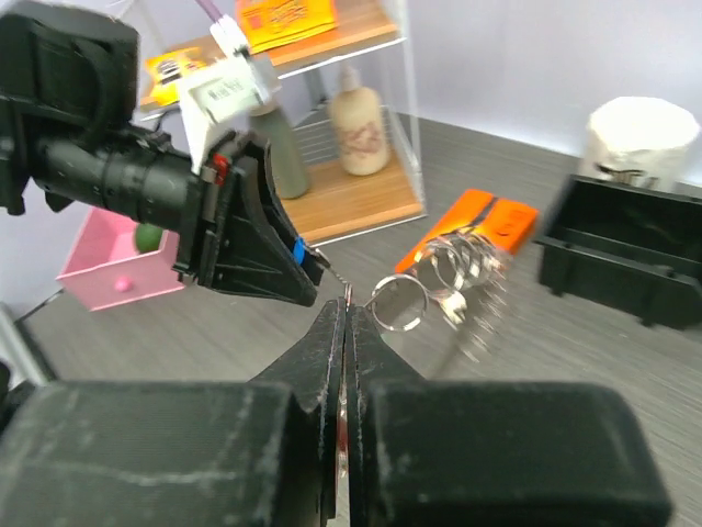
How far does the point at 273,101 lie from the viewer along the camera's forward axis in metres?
0.601

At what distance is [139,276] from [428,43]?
58.2 cm

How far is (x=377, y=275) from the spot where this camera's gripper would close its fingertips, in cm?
41.0

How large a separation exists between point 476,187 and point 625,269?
0.887 ft

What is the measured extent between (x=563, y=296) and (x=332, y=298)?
0.270 m

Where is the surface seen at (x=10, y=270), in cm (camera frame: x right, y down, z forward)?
(-54.0, 1.2, 67.0)

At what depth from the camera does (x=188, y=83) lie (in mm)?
239

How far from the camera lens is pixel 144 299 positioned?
2.033 feet

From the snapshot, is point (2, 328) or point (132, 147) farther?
point (2, 328)

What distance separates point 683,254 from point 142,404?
588 mm

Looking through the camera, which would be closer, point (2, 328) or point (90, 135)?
point (90, 135)

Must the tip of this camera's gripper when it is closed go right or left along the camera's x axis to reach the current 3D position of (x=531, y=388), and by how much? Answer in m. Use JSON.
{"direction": "right", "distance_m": 0.017}

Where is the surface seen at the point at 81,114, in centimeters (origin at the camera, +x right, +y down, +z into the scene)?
(-16.2, -8.9, 25.5)

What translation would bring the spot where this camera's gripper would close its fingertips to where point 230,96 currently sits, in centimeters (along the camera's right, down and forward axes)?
(-6.8, -11.5, 9.9)

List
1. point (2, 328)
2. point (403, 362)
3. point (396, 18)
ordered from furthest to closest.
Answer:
point (2, 328) > point (396, 18) > point (403, 362)

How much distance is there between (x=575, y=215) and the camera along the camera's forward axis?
52.2cm

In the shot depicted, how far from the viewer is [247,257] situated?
1.004 feet

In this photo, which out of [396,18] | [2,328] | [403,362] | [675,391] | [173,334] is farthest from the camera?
[2,328]

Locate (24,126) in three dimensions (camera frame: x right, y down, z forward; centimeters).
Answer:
(-19.7, -8.2, 25.5)

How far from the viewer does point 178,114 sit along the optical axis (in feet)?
2.436

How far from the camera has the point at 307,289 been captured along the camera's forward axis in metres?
0.329

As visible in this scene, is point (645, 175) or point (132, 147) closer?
point (132, 147)

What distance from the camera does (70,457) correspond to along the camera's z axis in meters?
0.031

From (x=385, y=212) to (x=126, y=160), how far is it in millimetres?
396

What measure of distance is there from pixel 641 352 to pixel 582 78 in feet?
1.240

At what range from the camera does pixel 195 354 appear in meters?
0.532

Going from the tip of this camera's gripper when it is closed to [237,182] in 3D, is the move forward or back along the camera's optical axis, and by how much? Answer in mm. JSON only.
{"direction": "forward", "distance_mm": 120}
